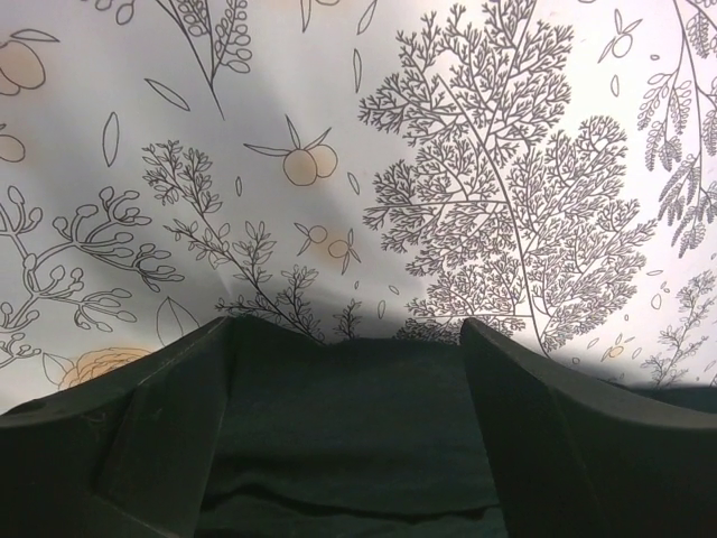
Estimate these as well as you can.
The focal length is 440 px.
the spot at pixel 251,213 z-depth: 12.6cm
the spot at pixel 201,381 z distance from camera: 11.2cm
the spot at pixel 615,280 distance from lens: 17.7cm
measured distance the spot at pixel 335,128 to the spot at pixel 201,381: 7.4cm
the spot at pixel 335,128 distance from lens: 11.5cm
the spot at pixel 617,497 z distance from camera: 6.2cm
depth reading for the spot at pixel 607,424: 6.3cm
